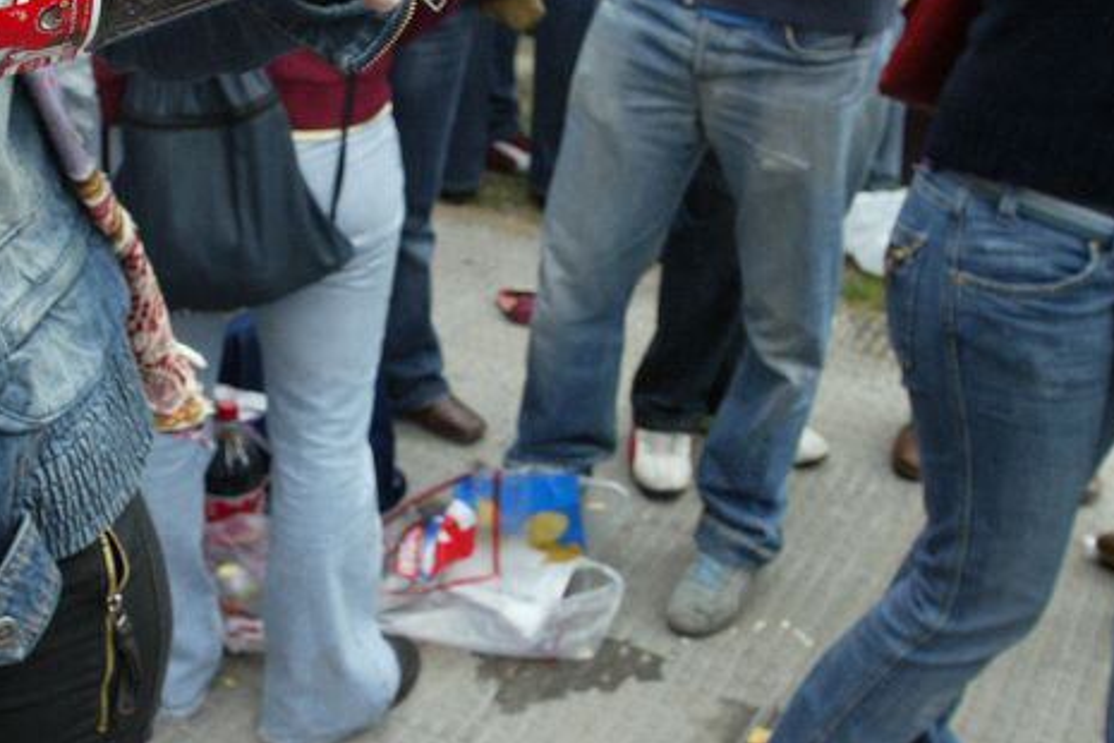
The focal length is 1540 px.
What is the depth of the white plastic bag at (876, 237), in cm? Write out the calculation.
Edge pixels: (887, 189), (863, 274)
Actual size: about 27.3 cm
Size in the image = sqrt((887 - 863)^2 + (274 - 189)^2) = 88 px
Distance = focal length * actual size / size in the image = 1540 * 27.3 / 88 = 477.8 cm
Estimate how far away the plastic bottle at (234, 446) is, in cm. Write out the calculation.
Edge pixels: (244, 391), (230, 516)
Actual size: about 25.4 cm
Size in the image = sqrt((244 - 230)^2 + (516 - 391)^2) = 126 px
Distance = focal length * actual size / size in the image = 1540 * 25.4 / 126 = 310.4 cm
